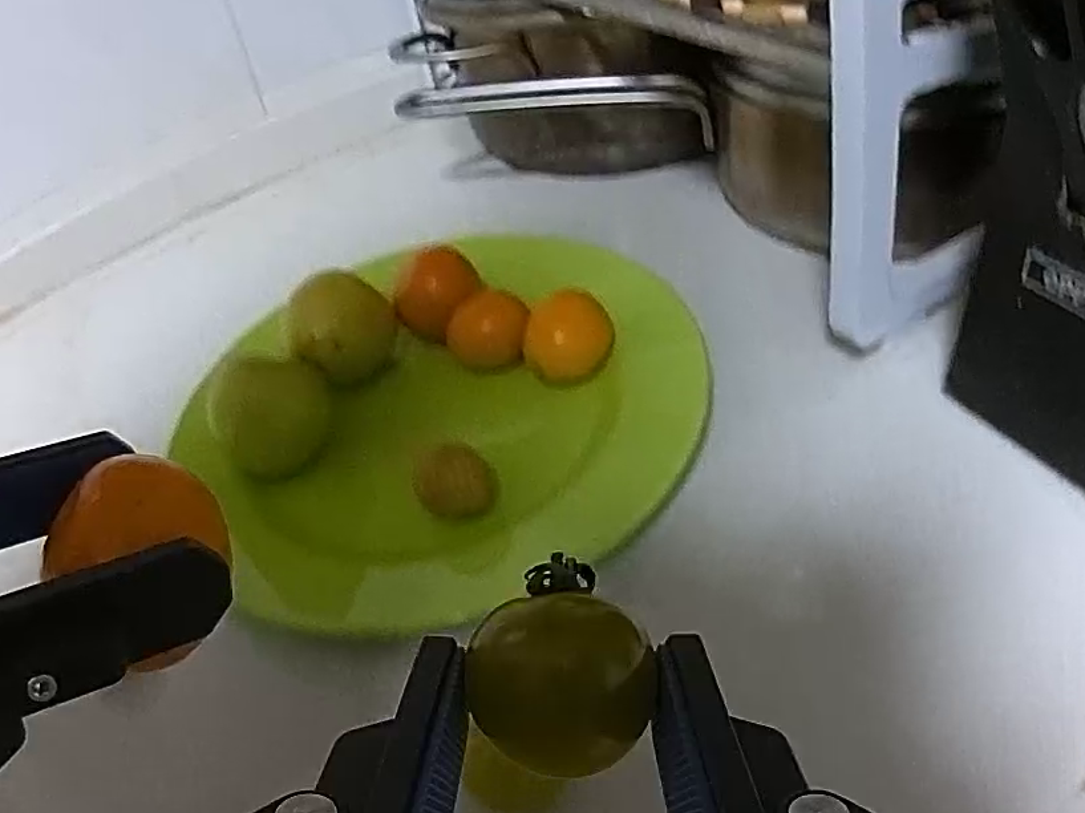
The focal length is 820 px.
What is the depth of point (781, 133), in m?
0.34
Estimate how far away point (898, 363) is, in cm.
31.0
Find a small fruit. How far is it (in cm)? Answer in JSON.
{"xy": [573, 331], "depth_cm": 30.9}
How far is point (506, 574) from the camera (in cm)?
24.8
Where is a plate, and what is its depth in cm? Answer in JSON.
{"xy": [336, 546], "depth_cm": 27.9}
